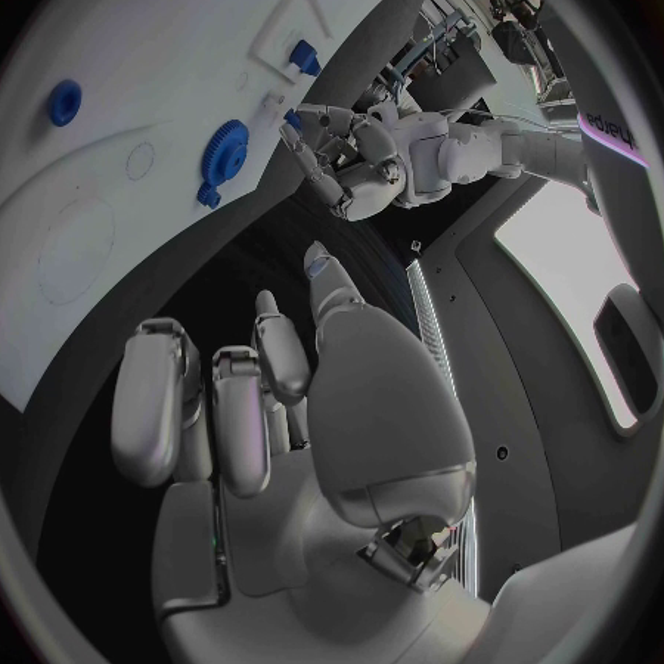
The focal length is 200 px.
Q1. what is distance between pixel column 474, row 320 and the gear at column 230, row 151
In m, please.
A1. about 2.06 m

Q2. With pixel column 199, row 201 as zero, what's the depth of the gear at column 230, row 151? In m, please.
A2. about -0.02 m

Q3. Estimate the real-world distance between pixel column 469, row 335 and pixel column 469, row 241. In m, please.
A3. about 1.04 m

